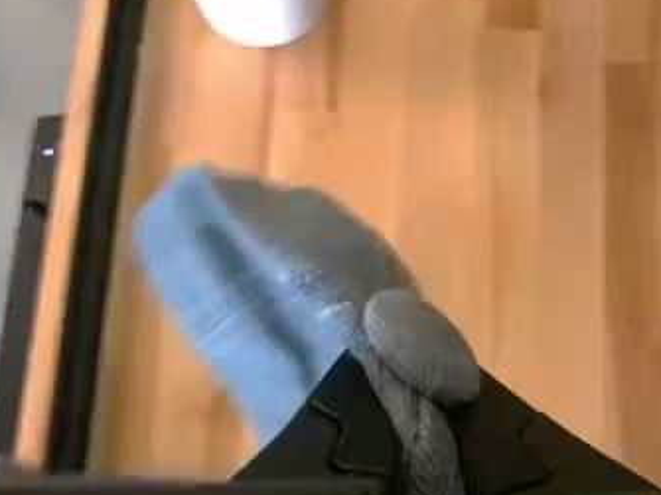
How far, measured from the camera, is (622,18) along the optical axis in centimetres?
43.1

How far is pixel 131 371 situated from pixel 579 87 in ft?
1.146

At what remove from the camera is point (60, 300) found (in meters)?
0.407

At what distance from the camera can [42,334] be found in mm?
407

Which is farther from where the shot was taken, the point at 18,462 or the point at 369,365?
the point at 18,462

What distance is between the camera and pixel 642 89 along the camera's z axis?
42.2 centimetres

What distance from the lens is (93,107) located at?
1.405 ft

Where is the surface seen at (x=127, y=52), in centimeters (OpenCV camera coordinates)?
(-13.8, -13.3, 44.1)

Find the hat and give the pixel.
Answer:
(275, 294)

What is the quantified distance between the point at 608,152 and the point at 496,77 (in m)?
0.090

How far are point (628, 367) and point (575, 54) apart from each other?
21.2cm

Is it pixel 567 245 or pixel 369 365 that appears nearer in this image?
pixel 369 365

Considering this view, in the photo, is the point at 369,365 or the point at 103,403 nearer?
the point at 369,365

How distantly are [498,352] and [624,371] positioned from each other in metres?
0.080

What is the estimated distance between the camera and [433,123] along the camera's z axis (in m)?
0.427

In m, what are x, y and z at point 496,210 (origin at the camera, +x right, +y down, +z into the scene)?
(0.109, -0.025, 0.415)

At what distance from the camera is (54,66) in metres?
1.400

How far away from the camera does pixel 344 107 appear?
0.432 meters
